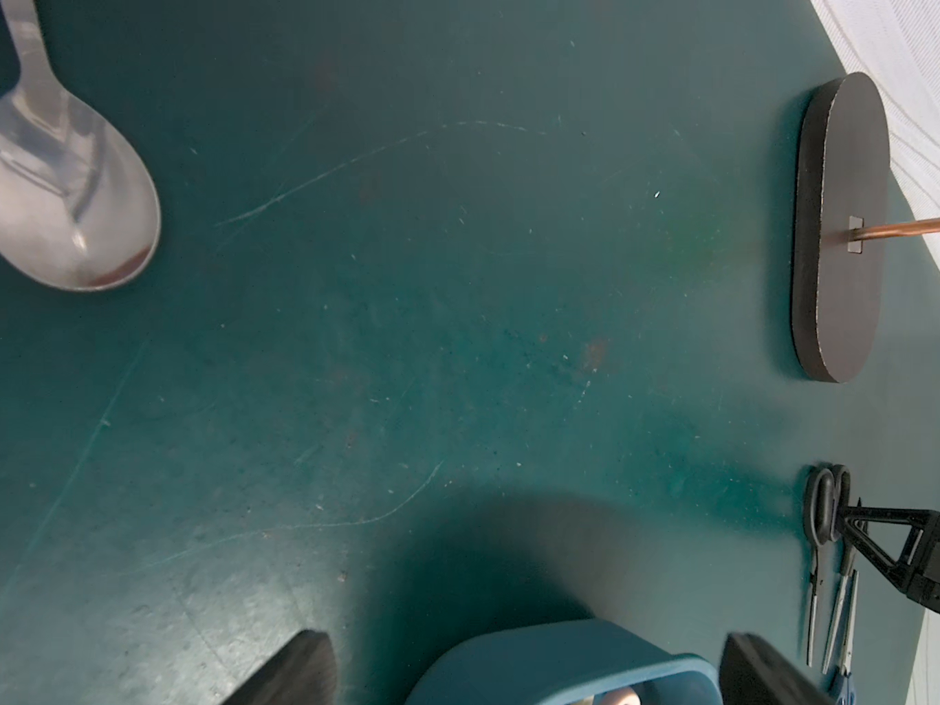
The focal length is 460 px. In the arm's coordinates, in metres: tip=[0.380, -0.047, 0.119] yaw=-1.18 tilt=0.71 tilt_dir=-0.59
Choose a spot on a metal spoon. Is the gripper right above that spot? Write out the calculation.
Metal spoon: pixel (61, 187)
Going straight down, the gripper lands at: (371, 516)
Error right in the image ≈ -0.077 m
Error up in the image ≈ 0.097 m
Image right, in the arm's axes = (cos(yaw), sin(yaw)) = (cos(-1.18), sin(-1.18)) = (0.381, -0.925)
Image up, in the arm's axes = (-sin(yaw), cos(yaw)) = (0.925, 0.381)
Move = error right × image right + error up × image up = -0.077 × (0.381, -0.925) + 0.097 × (0.925, 0.381) = (0.060, 0.108) m
New position = tip + move = (0.380, -0.047) + (0.060, 0.108) = (0.440, 0.061) m
Distance to move = √(0.060² + 0.108²) = 0.124 m
Lined up (within 0.02 m)? 0.124 ≥ 0.02, so no
